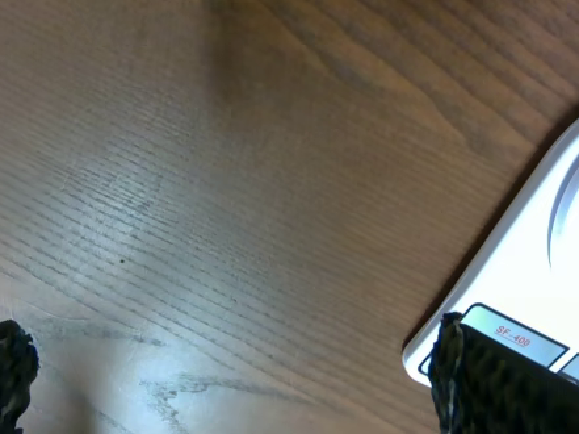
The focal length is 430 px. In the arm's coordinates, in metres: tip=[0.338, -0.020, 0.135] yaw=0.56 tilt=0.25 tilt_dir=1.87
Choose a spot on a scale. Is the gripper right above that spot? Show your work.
Scale: at (533, 295)
Where the gripper would land: (215, 203)
Gap right in the picture ~ 0.171 m
Gap up in the picture ~ -0.045 m
Picture right, in the arm's axes = (cos(yaw), sin(yaw)) = (cos(0.56), sin(0.56)) = (0.847, 0.531)
Picture up, in the arm's axes = (-sin(yaw), cos(yaw)) = (-0.531, 0.847)
Move = gap right * picture right + gap up * picture up = 0.171 * (0.847, 0.531) + (-0.045) * (-0.531, 0.847) = (0.169, 0.053) m
Goal = tip + move = (0.338, -0.020) + (0.169, 0.053) = (0.507, 0.033) m
Length of the move = sqrt(0.169**2 + 0.053**2) = 0.177 m
Lined up (within 0.02 m)? 0.177 >= 0.02, so no
